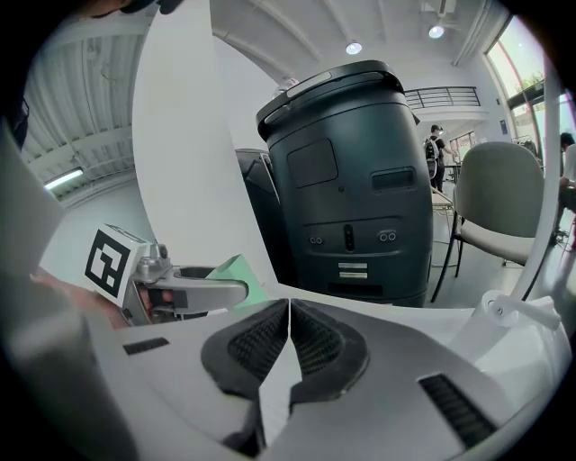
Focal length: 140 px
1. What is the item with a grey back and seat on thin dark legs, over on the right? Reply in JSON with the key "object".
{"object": "chair"}
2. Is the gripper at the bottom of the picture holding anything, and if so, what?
It doesn't appear to be holding any object.
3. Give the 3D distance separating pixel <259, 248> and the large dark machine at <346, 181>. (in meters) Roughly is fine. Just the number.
0.31
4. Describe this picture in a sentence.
A wide-angle view over a gripper's jaws shows a white surface with a large dark case-like unit standing behind it, in a bright room with people in the background.
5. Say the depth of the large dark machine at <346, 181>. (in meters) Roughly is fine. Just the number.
0.35
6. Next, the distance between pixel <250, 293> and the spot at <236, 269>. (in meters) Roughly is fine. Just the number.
0.03
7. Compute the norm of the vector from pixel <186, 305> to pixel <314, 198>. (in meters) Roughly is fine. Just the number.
0.40
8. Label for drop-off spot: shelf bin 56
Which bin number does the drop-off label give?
Bin 56
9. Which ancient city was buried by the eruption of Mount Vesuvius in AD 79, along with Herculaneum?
Pompeii was buried by that eruption.
